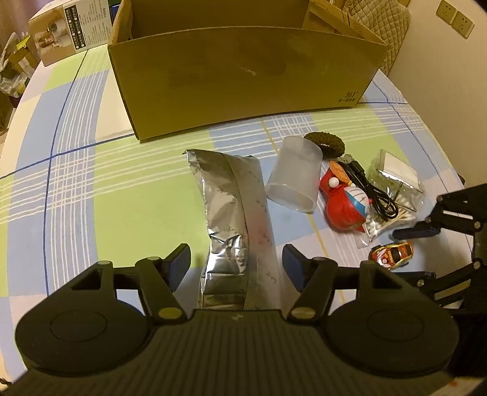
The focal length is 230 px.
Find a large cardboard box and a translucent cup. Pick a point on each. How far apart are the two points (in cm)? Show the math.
Large cardboard box: pixel (191, 63), depth ≈ 17.5 cm
Translucent cup: pixel (293, 183), depth ≈ 20.9 cm
Offset across the image ≈ 14.0 cm
Depth offset = 20.9 − 17.5 = 3.4 cm
Distance = √(offset across the image² + depth offset²) = √(14.0² + 3.4²) = 14.4 cm
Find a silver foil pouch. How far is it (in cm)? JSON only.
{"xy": [240, 270], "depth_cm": 12.0}
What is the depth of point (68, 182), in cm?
21.3
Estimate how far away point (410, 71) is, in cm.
65.7
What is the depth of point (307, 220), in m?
0.23
